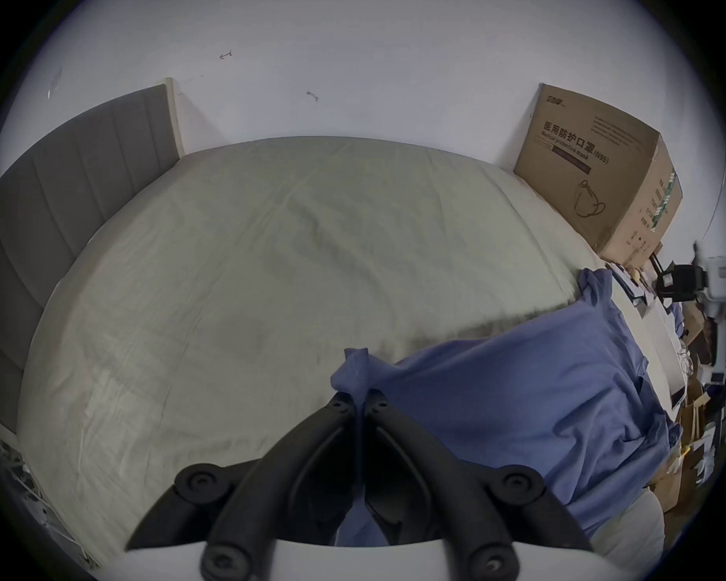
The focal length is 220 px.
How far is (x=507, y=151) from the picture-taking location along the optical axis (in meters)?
0.771

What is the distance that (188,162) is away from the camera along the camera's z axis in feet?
1.848

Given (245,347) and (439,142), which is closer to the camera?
(245,347)

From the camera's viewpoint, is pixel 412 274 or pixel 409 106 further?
pixel 409 106

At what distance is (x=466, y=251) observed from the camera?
305 mm

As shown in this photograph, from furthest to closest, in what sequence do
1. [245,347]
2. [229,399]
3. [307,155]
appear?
[307,155] > [245,347] > [229,399]

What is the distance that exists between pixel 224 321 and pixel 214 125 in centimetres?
93.4

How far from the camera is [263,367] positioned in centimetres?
17.1

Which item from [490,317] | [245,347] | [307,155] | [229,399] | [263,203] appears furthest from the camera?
[307,155]

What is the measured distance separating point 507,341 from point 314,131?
2.982ft

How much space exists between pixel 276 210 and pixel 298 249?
0.113 m

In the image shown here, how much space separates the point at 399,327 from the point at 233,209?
0.332 meters

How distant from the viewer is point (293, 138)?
68.3 cm

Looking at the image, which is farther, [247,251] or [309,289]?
[247,251]

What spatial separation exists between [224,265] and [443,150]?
900 mm

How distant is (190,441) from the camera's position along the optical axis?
117 mm

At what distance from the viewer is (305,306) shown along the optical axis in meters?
0.216

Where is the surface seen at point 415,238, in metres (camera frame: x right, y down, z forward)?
(0.074, -0.075, 0.308)

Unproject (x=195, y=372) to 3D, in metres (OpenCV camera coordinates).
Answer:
(-0.151, 0.073, 0.157)

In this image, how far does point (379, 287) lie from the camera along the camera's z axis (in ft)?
0.790

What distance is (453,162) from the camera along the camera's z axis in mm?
657

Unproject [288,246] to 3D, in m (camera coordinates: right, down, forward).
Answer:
(-0.094, -0.056, 0.271)

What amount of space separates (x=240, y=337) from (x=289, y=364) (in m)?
0.056
